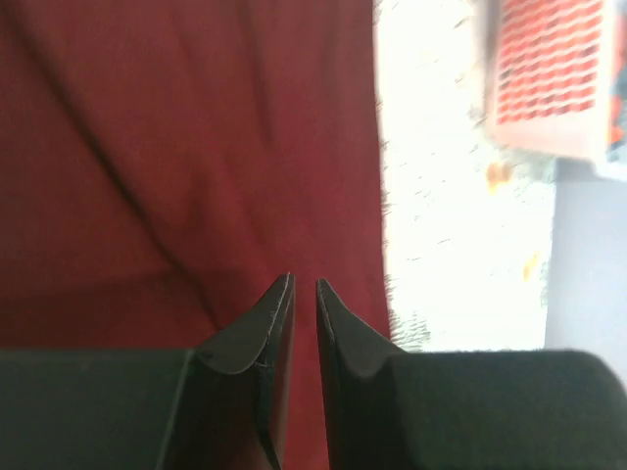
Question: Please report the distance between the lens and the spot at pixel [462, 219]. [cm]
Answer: 36.9

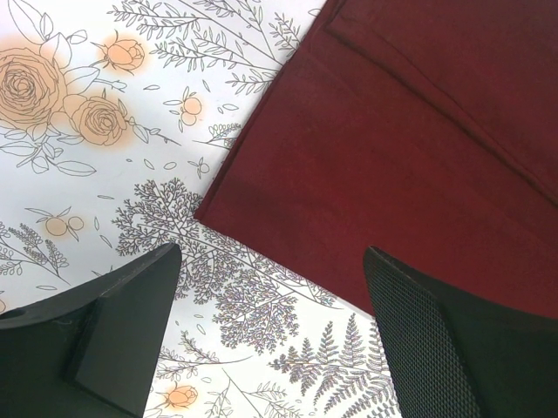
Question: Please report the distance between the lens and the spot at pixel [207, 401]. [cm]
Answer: 23.8

